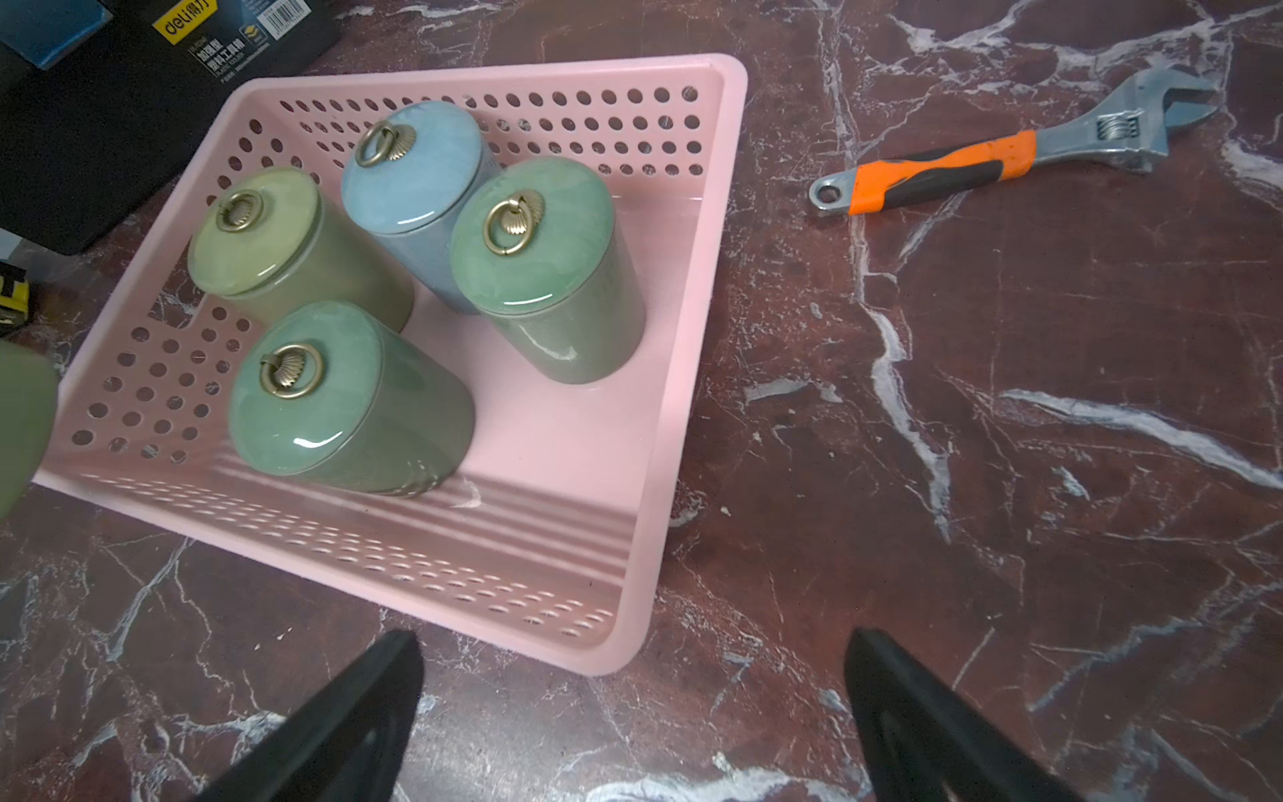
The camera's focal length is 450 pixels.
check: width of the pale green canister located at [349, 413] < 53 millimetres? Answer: No
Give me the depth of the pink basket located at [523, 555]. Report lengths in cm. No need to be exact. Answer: 24 centimetres
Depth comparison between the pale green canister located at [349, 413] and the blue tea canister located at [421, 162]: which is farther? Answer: The blue tea canister
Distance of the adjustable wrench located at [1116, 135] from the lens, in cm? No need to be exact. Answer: 24 centimetres
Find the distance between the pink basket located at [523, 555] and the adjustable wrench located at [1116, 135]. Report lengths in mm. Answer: 381 millimetres
